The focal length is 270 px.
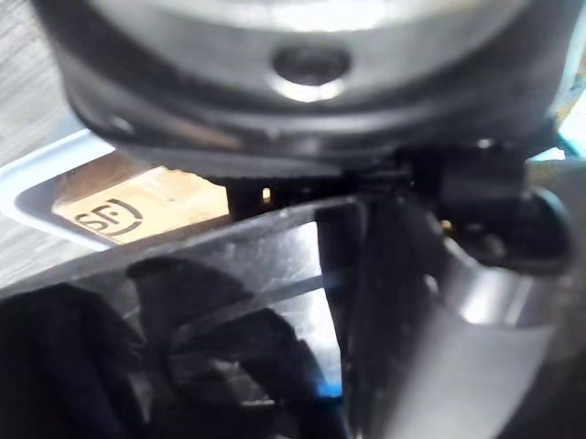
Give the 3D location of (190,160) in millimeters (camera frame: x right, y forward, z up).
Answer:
(-26, 61, 17)

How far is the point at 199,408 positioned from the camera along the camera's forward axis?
12.4 centimetres

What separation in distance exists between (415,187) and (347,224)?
0.035 meters

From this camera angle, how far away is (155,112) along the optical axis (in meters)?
0.052

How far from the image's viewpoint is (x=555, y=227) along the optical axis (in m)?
0.044

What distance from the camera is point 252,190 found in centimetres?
9.6

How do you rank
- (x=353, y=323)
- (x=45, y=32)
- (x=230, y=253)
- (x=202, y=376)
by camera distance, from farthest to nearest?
(x=202, y=376) → (x=230, y=253) → (x=353, y=323) → (x=45, y=32)

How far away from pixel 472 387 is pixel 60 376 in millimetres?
161

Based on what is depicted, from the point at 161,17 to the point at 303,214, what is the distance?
57 millimetres

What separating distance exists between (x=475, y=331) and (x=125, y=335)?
0.135 meters

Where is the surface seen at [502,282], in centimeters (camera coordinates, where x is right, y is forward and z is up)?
(2.7, 3.8, -0.6)

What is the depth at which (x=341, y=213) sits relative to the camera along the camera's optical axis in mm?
83

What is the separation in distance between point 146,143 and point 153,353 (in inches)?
3.98

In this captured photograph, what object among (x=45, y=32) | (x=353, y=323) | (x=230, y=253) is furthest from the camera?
(x=230, y=253)

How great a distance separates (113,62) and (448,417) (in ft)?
0.280

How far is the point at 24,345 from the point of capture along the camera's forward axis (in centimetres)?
10.9

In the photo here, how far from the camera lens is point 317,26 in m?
0.040

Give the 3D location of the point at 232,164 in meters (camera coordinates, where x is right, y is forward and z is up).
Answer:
(-0.017, 0.061, 0.016)

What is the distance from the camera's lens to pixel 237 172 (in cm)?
6.4

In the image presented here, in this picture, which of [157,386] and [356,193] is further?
[157,386]

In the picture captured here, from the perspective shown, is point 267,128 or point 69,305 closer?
point 267,128

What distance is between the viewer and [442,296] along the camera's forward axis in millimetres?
42

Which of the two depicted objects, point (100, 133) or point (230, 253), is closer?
point (100, 133)
